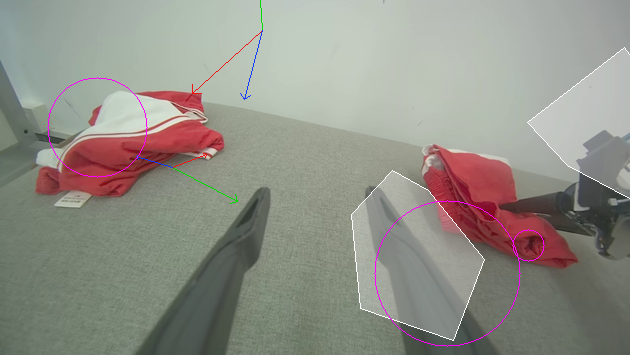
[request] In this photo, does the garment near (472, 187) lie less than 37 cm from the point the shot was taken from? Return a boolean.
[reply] True
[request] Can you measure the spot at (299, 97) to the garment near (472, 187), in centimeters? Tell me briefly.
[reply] About 50.7 cm.
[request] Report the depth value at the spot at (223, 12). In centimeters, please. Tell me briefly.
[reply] The camera is 55.0 cm from the spot at (223, 12).
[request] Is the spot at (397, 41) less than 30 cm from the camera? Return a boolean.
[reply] False
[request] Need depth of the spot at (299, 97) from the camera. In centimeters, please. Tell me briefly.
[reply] About 64.4 cm from the camera.
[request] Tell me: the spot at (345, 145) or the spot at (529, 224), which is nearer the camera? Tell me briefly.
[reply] Closer: the spot at (529, 224)
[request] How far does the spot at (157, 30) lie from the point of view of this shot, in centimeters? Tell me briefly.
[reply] 57.8 cm.
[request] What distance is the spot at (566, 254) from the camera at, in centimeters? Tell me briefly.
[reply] Roughly 24.4 cm from the viewpoint.
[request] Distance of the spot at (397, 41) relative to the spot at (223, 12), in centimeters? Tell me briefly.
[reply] Approximately 41.9 cm.
